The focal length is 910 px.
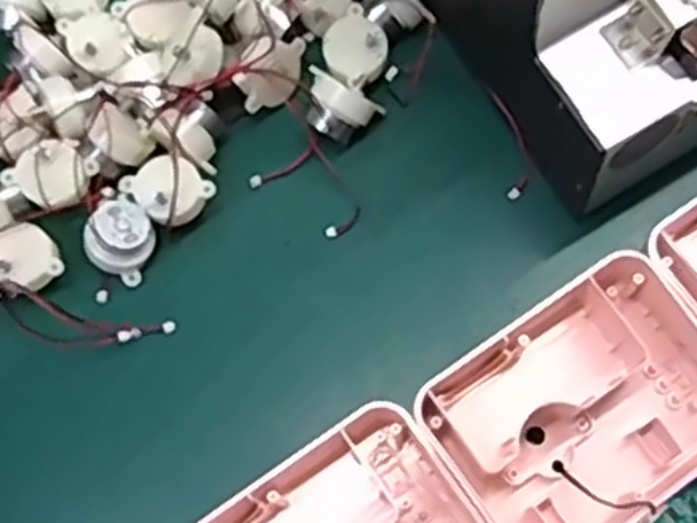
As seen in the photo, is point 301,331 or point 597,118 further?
point 301,331

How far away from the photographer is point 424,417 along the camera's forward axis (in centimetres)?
38.4

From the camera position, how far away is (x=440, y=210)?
460 mm

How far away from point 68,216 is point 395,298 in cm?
16.5

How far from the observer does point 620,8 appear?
39.0 centimetres

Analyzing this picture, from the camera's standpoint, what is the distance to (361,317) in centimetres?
45.9

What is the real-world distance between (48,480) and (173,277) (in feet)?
0.366

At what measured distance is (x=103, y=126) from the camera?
1.491ft

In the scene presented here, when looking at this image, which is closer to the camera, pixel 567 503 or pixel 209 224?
pixel 567 503

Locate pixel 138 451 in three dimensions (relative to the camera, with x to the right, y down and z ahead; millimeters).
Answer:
(-100, 92, 443)

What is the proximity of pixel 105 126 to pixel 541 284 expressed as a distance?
225mm

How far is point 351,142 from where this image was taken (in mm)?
466

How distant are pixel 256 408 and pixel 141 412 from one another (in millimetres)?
54

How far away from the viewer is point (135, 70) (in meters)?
0.469

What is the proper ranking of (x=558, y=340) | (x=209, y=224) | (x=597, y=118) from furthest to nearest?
(x=209, y=224) > (x=558, y=340) > (x=597, y=118)

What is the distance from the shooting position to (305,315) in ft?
1.506

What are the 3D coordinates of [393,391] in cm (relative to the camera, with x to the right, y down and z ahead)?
(2.3, 6.6, 45.6)

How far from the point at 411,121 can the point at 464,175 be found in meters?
0.039

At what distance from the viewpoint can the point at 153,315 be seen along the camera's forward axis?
45.3 cm

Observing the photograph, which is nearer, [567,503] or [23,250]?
[567,503]

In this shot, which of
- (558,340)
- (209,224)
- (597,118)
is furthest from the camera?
(209,224)

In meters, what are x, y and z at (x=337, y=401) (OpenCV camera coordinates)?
(-0.005, 0.071, 0.455)

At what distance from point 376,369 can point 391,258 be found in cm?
5.7
